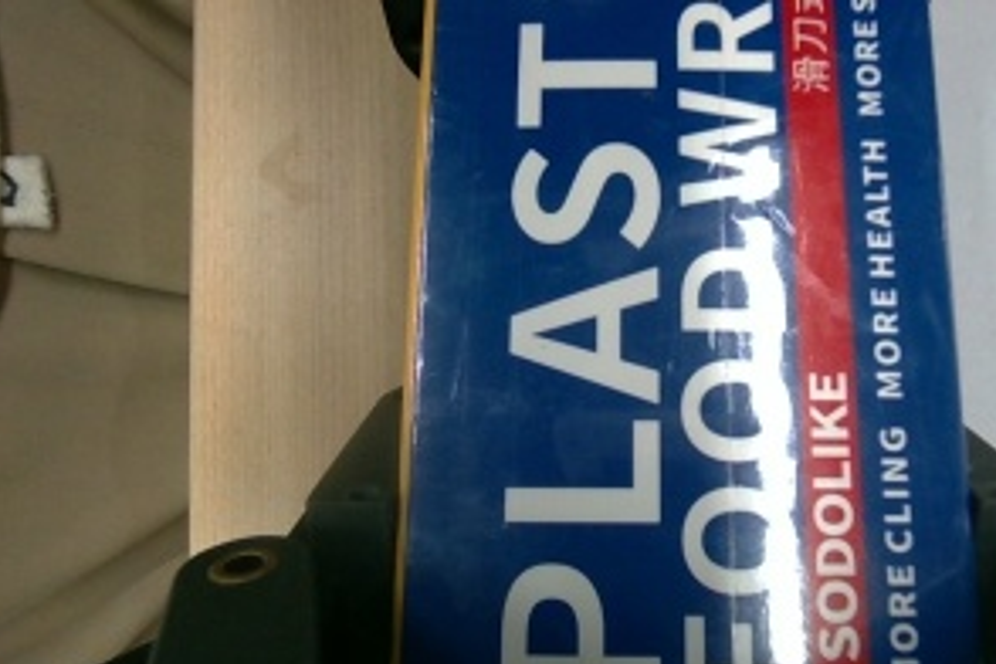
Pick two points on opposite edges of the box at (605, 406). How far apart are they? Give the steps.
Real span ≈ 5.5 cm
Edge pixels: (408, 406), (957, 406)
Span in the image = 957 − 408 = 549 px
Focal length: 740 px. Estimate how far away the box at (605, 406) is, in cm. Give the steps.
Depth = focal length × real span / span in the image = 740 × 5.5 / 549 = 7.4 cm
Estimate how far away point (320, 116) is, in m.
0.191
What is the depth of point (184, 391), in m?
0.198
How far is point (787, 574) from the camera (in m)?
0.070
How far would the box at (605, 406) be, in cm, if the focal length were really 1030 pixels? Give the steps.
Depth = focal length × real span / span in the image = 1030 × 5.5 / 549 = 10.3 cm
